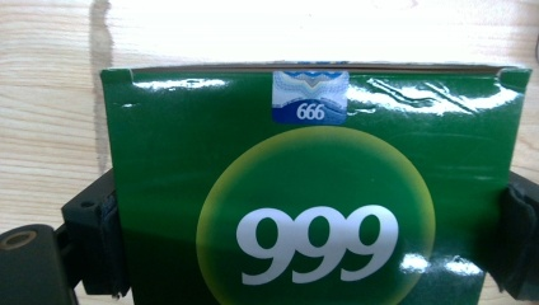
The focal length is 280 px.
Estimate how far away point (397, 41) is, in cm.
12.8
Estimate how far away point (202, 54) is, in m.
0.123
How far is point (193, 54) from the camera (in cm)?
12.3
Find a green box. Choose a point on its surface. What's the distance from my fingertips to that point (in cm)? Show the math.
Where the fingertips would meet: at (293, 170), depth: about 11.4 cm
Green box: at (312, 176), depth: about 6.4 cm
Ahead = object depth - fingertip depth = 6.4 - 11.4 = -5.0 cm
Right of the fingertips: about 0.0 cm
Down from the fingertips: about -0.2 cm
Distance = sqrt(ahead^2 + right^2 + down^2) = sqrt((-5.0)^2 + 0.0^2 + (-0.2)^2) = 5.0 cm
